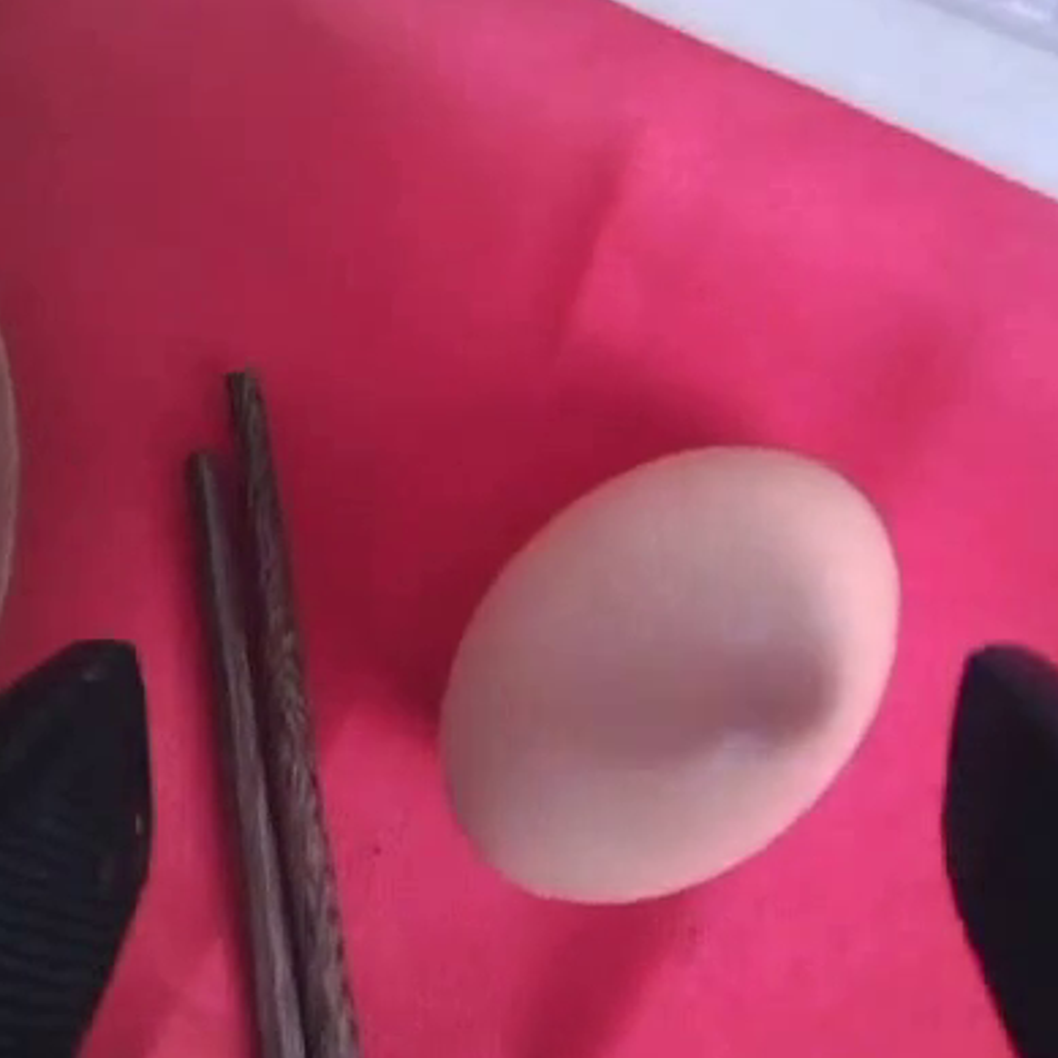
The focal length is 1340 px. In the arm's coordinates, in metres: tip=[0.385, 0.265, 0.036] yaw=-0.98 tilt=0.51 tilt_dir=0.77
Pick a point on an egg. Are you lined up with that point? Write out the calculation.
Egg: at (673, 667)
Spot straight below the gripper: (554, 700)
Offset right in the picture ≈ 0.012 m
Offset up in the picture ≈ 0.004 m
Picture right, in the arm's axes = (cos(yaw), sin(yaw)) = (cos(-0.98), sin(-0.98)) = (0.557, -0.830)
Picture up, in the arm's axes = (-sin(yaw), cos(yaw)) = (0.830, 0.557)
Move = offset right × picture right + offset up × picture up = 0.012 × (0.557, -0.830) + 0.004 × (0.830, 0.557) = (0.010, -0.008) m
New position = tip + move = (0.385, 0.265) + (0.010, -0.008) = (0.395, 0.257) m
Length of the move = √(0.010² + (-0.008)²) = 0.013 m
Lined up (within 0.02 m)? 0.013 < 0.02, so yes
